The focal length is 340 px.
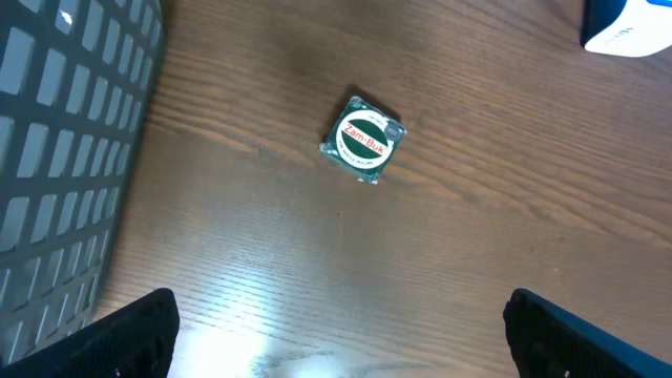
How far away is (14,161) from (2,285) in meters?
0.060

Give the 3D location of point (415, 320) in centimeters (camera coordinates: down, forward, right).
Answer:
(13.9, 36.1, 8.1)

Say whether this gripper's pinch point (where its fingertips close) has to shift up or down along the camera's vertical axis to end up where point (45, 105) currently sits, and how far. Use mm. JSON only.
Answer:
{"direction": "up", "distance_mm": 74}

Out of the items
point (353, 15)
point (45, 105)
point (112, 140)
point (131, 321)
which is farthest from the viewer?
point (353, 15)

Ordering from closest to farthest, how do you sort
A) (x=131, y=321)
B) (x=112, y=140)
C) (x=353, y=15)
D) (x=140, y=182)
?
(x=131, y=321) < (x=112, y=140) < (x=140, y=182) < (x=353, y=15)

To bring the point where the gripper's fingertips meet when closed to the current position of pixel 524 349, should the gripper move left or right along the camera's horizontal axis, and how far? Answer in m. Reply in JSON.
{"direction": "right", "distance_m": 0.047}

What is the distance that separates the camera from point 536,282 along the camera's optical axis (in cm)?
38.0

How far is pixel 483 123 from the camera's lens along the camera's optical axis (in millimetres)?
369

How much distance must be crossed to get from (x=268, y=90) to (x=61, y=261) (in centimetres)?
21.8

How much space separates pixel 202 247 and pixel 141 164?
98 mm

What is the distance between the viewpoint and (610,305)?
0.393 metres

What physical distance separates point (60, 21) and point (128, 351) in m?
0.162

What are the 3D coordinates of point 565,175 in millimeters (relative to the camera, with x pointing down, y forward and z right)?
(-16, 383, 256)

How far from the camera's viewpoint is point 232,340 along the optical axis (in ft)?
1.102

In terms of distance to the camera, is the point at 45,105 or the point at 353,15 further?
the point at 353,15

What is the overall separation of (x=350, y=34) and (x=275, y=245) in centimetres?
22.8

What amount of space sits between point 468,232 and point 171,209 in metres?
0.305

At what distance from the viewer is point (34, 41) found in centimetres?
14.4

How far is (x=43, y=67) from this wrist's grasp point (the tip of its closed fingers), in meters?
0.170

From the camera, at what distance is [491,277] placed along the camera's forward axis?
37.2cm

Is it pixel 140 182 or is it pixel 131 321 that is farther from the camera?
pixel 140 182

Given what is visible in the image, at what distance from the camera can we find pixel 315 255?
34.6cm

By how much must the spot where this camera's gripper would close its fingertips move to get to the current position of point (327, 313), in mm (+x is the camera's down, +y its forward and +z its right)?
(93, 253, -11)

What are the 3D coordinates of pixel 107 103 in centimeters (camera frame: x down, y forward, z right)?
(-5.7, 22.1, -15.2)

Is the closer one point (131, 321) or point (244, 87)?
point (131, 321)

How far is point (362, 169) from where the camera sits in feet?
1.069

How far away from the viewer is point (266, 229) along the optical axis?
0.339 meters
